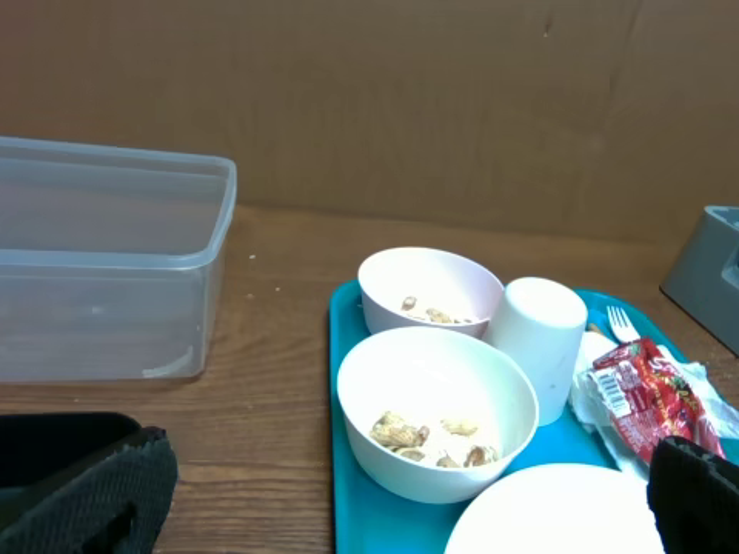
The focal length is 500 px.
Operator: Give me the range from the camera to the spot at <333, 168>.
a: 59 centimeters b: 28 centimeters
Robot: a
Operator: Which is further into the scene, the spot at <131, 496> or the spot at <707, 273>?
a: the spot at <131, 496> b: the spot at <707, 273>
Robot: b
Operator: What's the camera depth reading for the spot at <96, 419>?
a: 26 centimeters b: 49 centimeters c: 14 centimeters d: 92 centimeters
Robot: a
